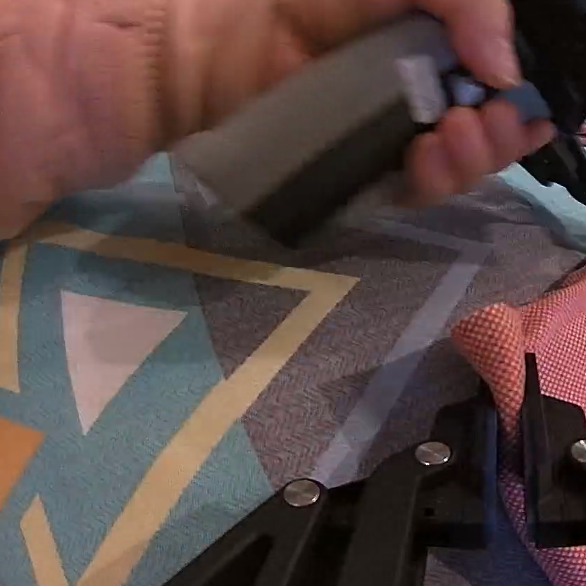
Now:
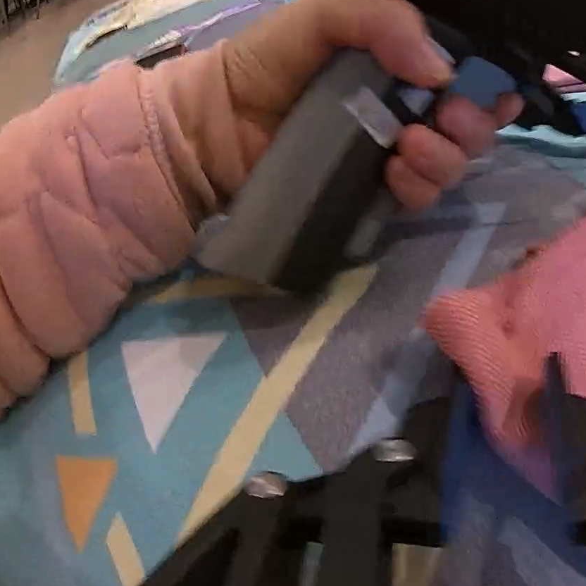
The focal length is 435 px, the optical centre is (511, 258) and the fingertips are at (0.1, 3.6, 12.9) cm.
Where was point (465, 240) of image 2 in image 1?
[445, 272]
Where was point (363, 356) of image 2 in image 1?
[333, 372]
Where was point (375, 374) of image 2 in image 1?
[343, 394]
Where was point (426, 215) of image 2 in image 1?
[409, 235]
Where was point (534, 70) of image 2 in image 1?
[575, 115]
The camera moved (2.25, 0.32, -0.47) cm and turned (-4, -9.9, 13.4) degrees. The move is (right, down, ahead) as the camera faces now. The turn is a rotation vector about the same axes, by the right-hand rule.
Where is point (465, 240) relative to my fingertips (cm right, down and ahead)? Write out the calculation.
Match in image 1: (445, 272)
Lens distortion: small
With the camera's turn undone = (445, 272) rotated by (4, 9.9, -13.4) degrees = (521, 248)
Disparity in x = 521 - 465 = 56 px
Pixels from centre = 521 - 511 = 10 px
Depth = (focal length * move right - pixels from centre * move ahead) / disparity = (435 * 2.25 - 10 * (-0.47)) / 56 = (978.75 - (-4.7)) / 56 = 983.45 / 56 = 17.6 cm
Right of the camera = (x - centre x) * depth / focal length = (465 - 511) * 17.6 / 435 = -1.9 cm
Down from the camera = (y - centre y) * depth / focal length = (240 - 258) * 17.6 / 435 = -0.7 cm
Offset = (right, down, depth) - fingertips = (-1.9, -0.7, 17.6) - (0.1, 3.6, 12.9) = (-2.0, -4.3, 4.7) cm
Would the fingertips close on that exact spot? no
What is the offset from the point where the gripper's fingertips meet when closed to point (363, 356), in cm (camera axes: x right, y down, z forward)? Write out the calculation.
Match in image 1: (333, 372)
Lens distortion: large, but it has little effect on this depth
With the camera's turn undone = (333, 372) rotated by (4, 9.9, -13.4) degrees = (443, 363)
Disparity in x = 443 - 363 = 80 px
Pixels from centre = 443 - 511 = -68 px
Depth = (focal length * move right - pixels from centre * move ahead) / disparity = (435 * 2.25 - (-68) * (-0.47)) / 80 = (978.75 - 31.96) / 80 = 946.79 / 80 = 11.8 cm
Right of the camera ~ -4.3 cm
Down from the camera ~ 2.8 cm
Offset = (right, down, depth) - fingertips = (-4.3, 2.8, 11.8) - (0.1, 3.6, 12.9) = (-4.4, -0.8, -1.1) cm
Would the fingertips close on that exact spot? maybe
